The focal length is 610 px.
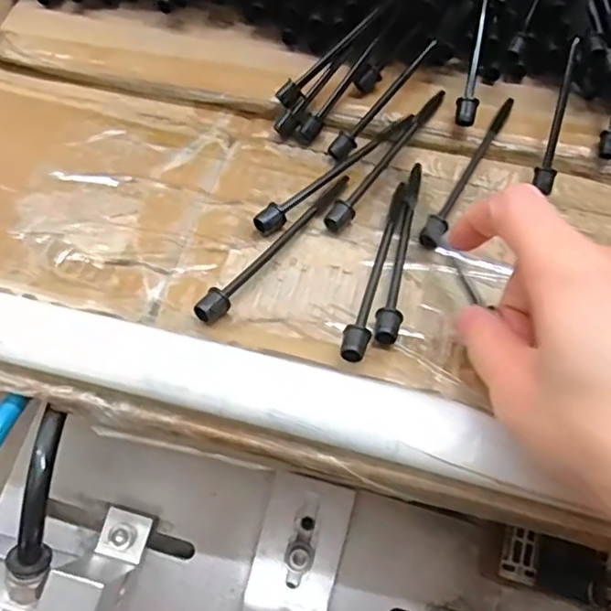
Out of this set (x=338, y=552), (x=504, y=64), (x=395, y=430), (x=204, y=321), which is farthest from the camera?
(x=504, y=64)

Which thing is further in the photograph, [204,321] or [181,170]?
[181,170]

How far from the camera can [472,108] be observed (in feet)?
0.972

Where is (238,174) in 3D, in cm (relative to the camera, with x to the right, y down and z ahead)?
(-3.2, -6.2, 29.0)

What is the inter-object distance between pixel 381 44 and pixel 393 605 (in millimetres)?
264

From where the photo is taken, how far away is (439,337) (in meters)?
0.248

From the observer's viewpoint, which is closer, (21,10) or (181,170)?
(181,170)

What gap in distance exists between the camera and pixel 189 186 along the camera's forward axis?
28.4cm

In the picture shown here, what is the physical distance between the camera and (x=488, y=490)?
21.2 centimetres

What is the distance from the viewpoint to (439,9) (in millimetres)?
298

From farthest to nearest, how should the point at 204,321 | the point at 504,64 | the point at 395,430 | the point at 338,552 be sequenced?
the point at 504,64, the point at 338,552, the point at 204,321, the point at 395,430

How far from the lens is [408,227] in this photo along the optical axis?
274 mm

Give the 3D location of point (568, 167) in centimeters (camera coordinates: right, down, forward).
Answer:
(13.1, -6.9, 30.6)

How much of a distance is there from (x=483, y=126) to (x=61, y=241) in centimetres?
20.7

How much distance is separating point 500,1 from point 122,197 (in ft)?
0.702

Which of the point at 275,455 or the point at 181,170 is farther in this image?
the point at 181,170

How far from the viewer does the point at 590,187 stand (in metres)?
0.305

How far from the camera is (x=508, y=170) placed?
305 mm

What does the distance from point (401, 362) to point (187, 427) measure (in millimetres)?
86

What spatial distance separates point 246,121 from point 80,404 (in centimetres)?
16.5

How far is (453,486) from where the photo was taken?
21.4 cm

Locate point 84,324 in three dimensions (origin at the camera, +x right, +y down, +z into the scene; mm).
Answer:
(-82, 7, 229)

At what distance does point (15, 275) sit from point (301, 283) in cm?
11.7
